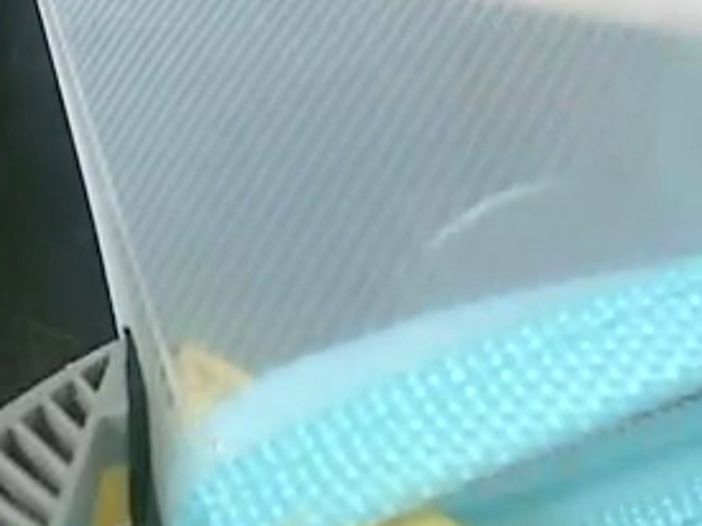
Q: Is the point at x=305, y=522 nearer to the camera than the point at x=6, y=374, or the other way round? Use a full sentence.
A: Between the point at x=6, y=374 and the point at x=305, y=522, the one more in the foreground is the point at x=305, y=522.
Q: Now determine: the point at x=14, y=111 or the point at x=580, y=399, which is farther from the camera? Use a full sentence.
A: Seen from the camera, of the point at x=14, y=111 and the point at x=580, y=399 the further one is the point at x=14, y=111.
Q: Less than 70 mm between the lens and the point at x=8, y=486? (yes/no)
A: no
